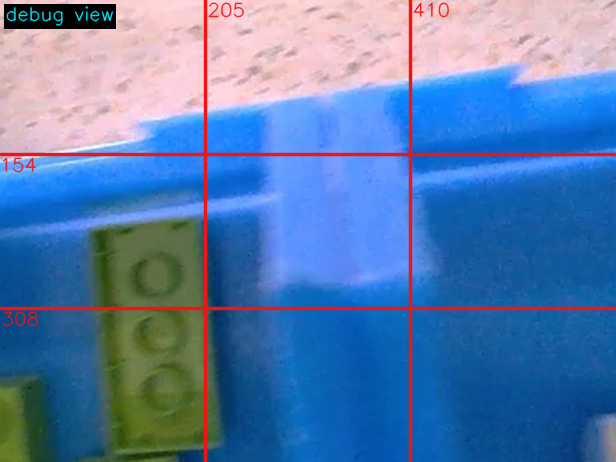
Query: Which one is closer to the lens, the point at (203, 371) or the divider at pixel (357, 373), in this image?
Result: The divider at pixel (357, 373), I think.
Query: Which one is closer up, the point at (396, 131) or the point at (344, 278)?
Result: The point at (344, 278), I think.
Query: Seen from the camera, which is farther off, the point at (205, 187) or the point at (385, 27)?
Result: Probably the point at (385, 27).
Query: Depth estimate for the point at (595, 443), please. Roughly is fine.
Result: 7 inches from the camera.
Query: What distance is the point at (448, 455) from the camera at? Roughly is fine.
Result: That's 4 inches.
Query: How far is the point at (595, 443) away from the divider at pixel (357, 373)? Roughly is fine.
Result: approx 5 inches
